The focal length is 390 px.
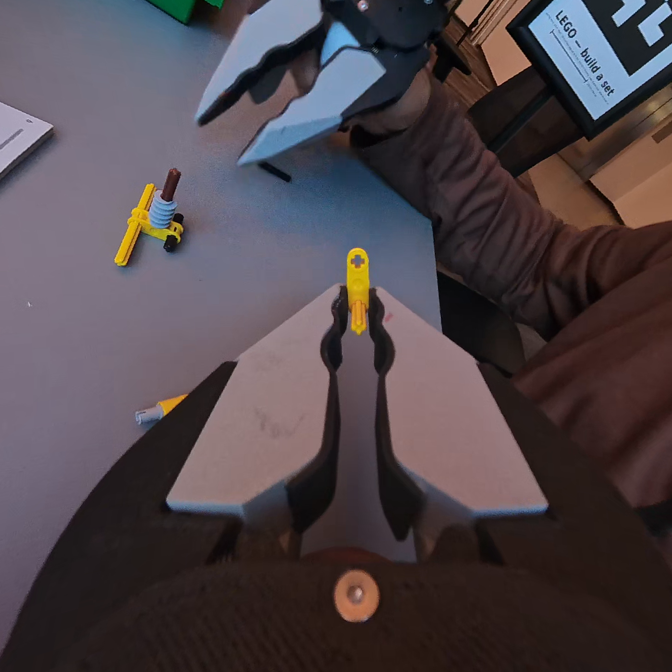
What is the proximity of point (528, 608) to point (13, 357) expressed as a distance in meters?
0.166

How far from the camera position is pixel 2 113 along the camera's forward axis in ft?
0.594

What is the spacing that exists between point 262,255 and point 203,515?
0.599 ft

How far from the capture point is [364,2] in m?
0.214

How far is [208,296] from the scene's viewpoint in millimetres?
196

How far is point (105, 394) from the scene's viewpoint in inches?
5.95

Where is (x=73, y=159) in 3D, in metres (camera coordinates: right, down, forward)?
(-0.125, -0.085, 0.192)

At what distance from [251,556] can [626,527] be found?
0.058m

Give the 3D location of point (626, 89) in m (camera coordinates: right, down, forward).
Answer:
(0.483, -0.409, 0.597)

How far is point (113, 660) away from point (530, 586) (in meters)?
0.051

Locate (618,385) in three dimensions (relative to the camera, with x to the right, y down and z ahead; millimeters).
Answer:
(196, 34, 256)

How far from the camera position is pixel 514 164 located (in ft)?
3.008

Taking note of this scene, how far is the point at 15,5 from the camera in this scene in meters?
0.221

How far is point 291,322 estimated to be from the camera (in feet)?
0.364

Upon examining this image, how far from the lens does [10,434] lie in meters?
0.131

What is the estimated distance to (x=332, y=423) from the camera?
0.079m

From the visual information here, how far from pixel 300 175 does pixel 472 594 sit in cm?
29.1

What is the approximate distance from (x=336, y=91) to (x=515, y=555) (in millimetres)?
237
